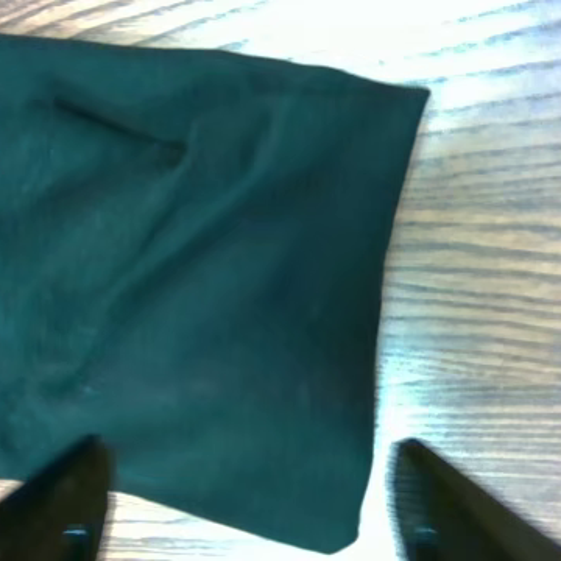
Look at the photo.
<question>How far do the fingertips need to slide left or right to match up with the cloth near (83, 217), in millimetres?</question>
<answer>68 millimetres left</answer>
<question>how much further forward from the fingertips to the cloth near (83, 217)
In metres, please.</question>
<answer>0.125 metres</answer>
